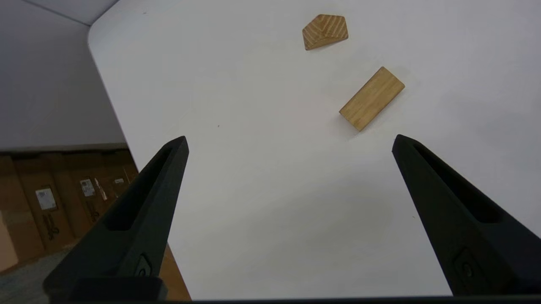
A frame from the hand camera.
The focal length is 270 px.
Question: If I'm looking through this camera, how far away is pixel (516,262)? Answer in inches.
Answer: 2.5

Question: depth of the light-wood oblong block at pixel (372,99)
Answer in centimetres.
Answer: 26.3

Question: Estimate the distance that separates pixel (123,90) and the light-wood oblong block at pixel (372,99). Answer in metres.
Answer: 0.342

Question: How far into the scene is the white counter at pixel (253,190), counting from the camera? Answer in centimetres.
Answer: 34.0

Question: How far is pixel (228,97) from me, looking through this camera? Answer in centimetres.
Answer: 34.2

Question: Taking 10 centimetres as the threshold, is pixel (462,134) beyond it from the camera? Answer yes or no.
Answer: yes

